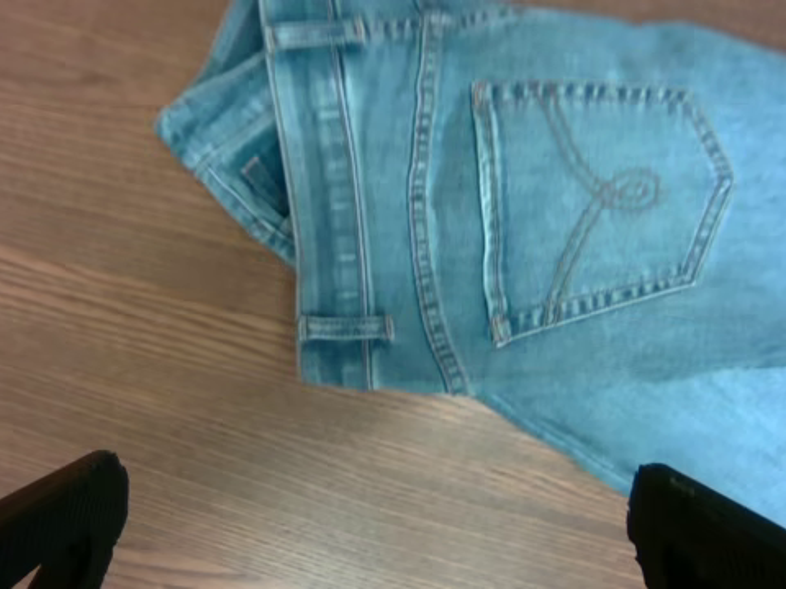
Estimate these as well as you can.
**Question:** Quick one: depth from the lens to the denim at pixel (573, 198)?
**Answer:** The denim lies at roughly 321 mm from the camera.

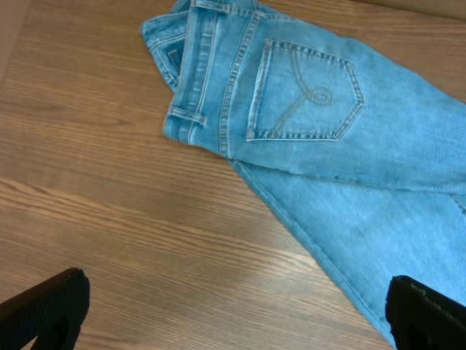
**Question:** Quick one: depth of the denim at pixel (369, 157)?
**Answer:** The denim lies at roughly 409 mm from the camera.

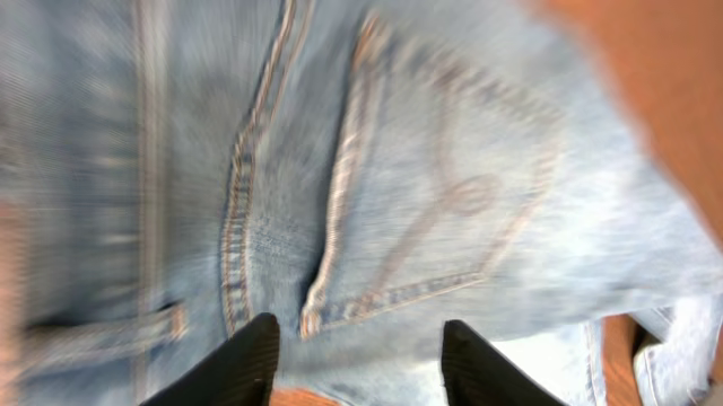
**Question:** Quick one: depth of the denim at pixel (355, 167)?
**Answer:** The denim at pixel (355, 167) lies at roughly 189 mm from the camera.

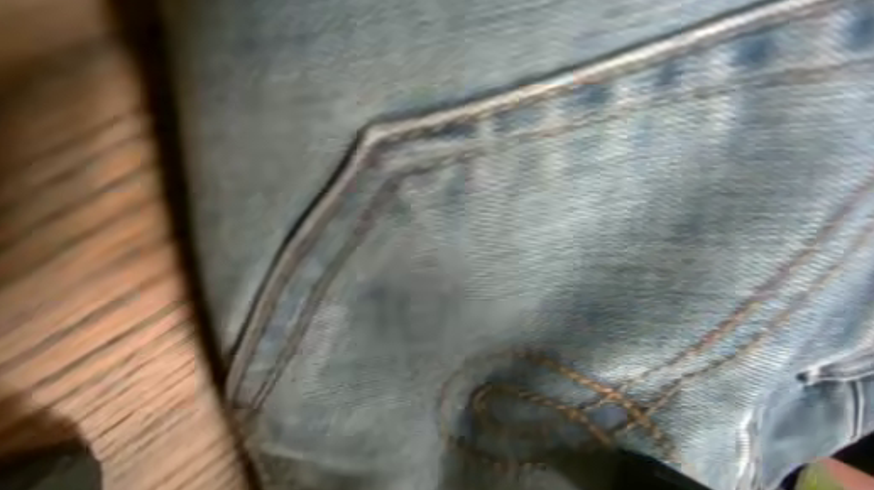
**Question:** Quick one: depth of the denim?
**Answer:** The denim lies at roughly 108 mm from the camera.

